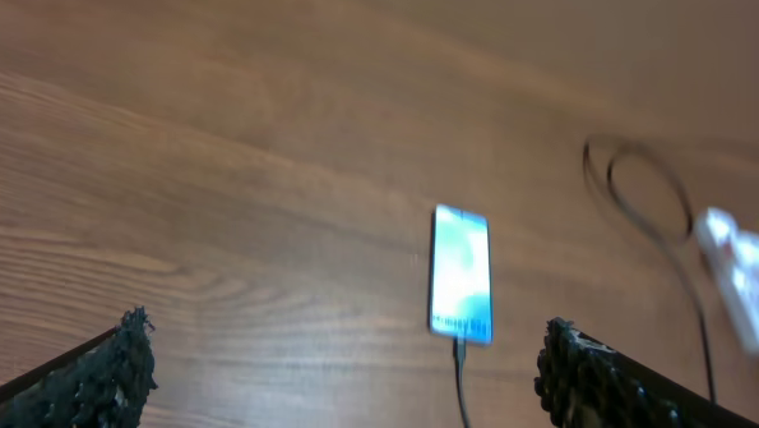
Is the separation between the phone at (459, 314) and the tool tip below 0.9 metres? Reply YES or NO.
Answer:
YES
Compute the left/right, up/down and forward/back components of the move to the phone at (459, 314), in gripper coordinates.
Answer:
right 0.120 metres / down 0.245 metres / forward 0.285 metres
